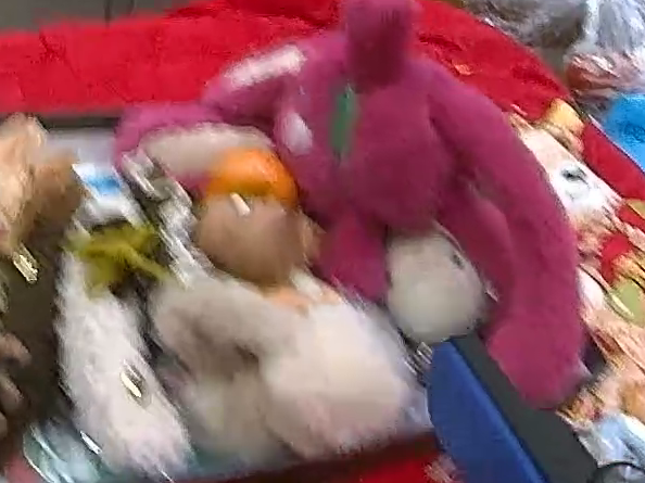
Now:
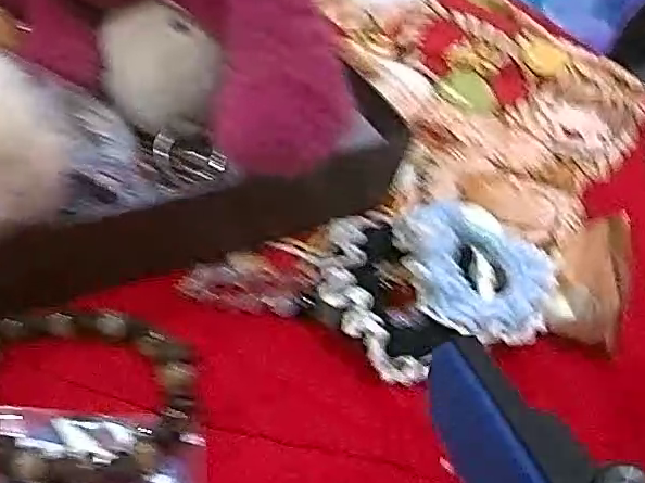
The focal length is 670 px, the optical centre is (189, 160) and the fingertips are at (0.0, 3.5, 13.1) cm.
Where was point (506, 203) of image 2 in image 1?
out of view
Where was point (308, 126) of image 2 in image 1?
[553, 369]
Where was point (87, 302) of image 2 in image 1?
out of view
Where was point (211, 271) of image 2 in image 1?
[450, 462]
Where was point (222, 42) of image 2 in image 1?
[489, 281]
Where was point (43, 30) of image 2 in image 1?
[345, 247]
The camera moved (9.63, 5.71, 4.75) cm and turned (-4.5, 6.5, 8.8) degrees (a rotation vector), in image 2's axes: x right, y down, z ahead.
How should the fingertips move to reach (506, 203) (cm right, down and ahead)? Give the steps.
In image 1: out of view, so can't triangulate
Depth ≈ 27.3 cm
Right of the camera ≈ 14.1 cm
Down from the camera ≈ 1.9 cm
Offset = (right, down, depth) - fingertips = (14.1, 1.9, 27.3) - (0.0, 3.5, 13.1) = (14.1, -1.6, 14.2) cm
Between the fingers? no
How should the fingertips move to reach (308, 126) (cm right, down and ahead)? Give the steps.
In image 1: (553, 369)
Lens distortion: too large to triangulate
Depth ≈ 20.6 cm
Right of the camera = (x - centre x) · depth / focal length = (308 - 189) · 20.6 / 670 = 3.7 cm
Down from the camera = (y - centre y) · depth / focal length = (126 - 160) · 20.6 / 670 = -1.0 cm
Offset = (right, down, depth) - fingertips = (3.7, -1.0, 20.6) - (0.0, 3.5, 13.1) = (3.7, -4.5, 7.5) cm
Between the fingers? no
